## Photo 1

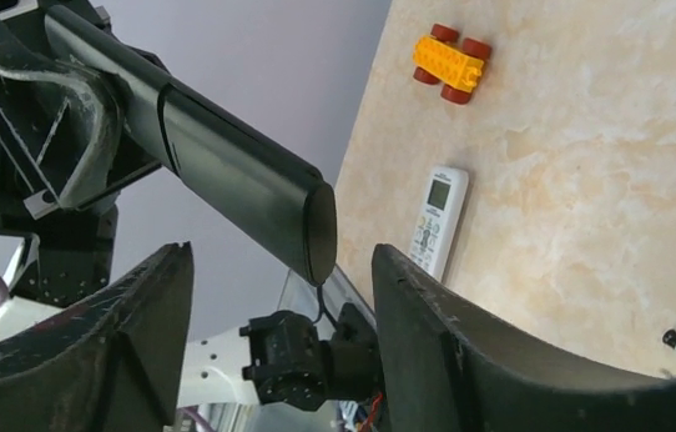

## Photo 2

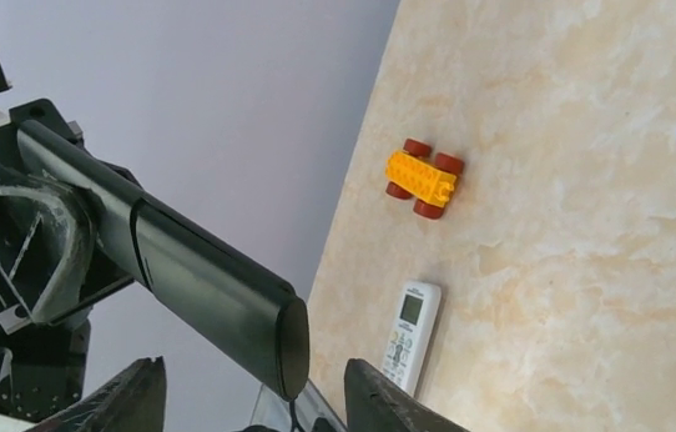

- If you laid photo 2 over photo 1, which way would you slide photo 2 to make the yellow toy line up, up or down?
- up
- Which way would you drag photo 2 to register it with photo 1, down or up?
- up
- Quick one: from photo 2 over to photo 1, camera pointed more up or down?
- down
